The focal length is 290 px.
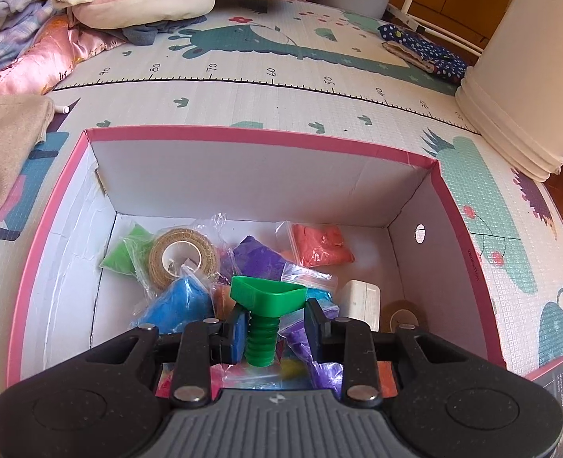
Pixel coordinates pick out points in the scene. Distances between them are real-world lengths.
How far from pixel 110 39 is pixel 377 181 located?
0.618 m

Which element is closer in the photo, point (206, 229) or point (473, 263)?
point (473, 263)

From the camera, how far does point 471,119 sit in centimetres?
50.5

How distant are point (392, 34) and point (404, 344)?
2.925ft

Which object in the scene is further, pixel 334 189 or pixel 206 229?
pixel 334 189

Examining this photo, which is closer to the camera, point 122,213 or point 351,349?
point 351,349

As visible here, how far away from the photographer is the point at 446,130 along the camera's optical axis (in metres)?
0.463

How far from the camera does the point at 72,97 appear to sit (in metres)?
0.356

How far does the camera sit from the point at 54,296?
0.147m

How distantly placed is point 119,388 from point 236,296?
0.282 feet

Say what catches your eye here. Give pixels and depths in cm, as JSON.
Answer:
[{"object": "green plastic toy bolt", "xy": [265, 308], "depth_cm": 13.0}, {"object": "pink cardboard box", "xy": [263, 141], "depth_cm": 20.0}]

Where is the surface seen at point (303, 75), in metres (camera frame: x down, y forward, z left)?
(-0.269, 0.466, -0.039)

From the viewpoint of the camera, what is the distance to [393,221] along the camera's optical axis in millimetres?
292

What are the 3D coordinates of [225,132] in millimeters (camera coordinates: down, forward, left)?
(-66, 192, 38)

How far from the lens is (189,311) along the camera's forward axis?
167 millimetres

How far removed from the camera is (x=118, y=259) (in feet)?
0.689

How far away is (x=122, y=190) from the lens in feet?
0.745

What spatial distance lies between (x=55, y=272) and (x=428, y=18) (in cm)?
163.4
